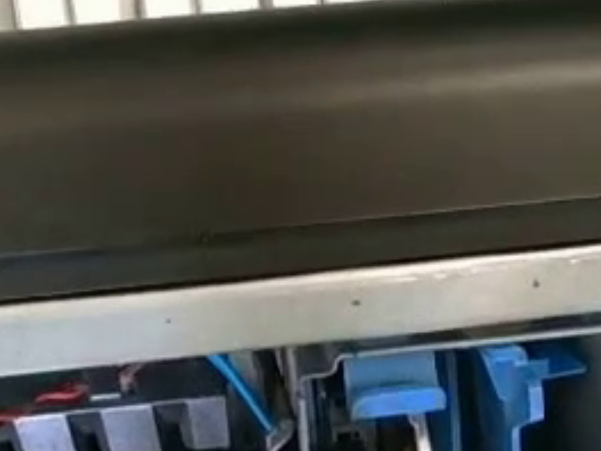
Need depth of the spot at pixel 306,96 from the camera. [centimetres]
13.0
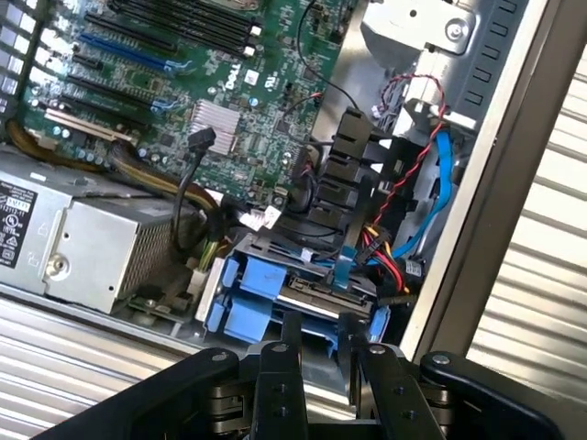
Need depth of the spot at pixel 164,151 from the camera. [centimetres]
36.8
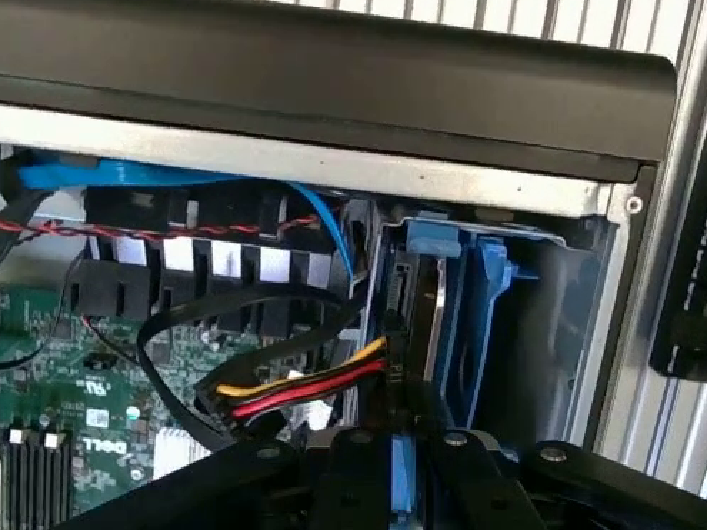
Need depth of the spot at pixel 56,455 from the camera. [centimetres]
34.5
